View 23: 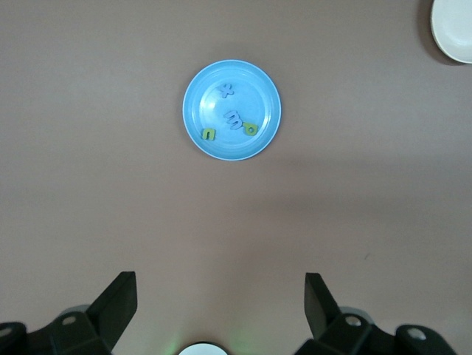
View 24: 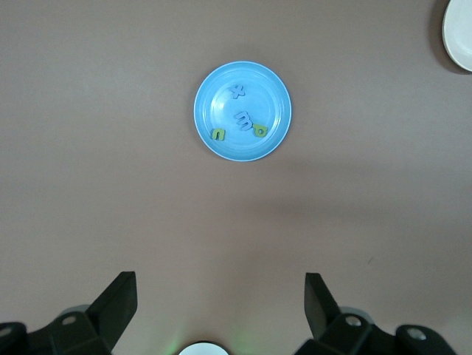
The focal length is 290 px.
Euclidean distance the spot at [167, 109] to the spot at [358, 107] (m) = 0.409
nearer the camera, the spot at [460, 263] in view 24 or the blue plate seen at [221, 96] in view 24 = blue plate seen at [221, 96] in view 24
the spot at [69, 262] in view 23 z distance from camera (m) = 0.654
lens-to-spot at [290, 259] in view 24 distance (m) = 0.683
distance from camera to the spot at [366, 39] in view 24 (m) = 0.588
